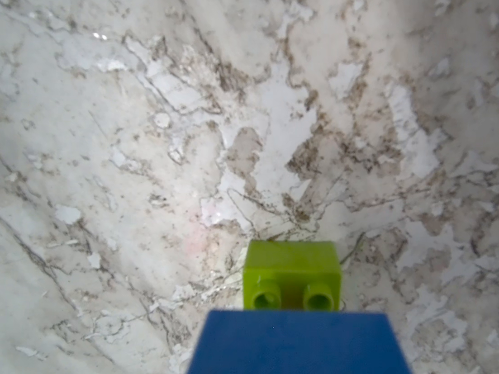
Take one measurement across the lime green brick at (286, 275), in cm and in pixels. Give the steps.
Real size ~ 3.1 cm
Opposite edges: (242, 275), (341, 276)
Apparent size = sqrt((341 - 242)**2 + (276 - 275)**2) = 99 px
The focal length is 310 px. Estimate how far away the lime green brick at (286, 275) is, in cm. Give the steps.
Depth = focal length * real size / apparent size = 310 * 3.1 / 99 = 9.7 cm
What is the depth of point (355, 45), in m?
0.091
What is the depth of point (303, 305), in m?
0.095
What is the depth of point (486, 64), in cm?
9.2
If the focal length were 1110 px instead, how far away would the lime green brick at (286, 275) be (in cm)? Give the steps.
Depth = focal length * real size / apparent size = 1110 * 3.1 / 99 = 34.8 cm
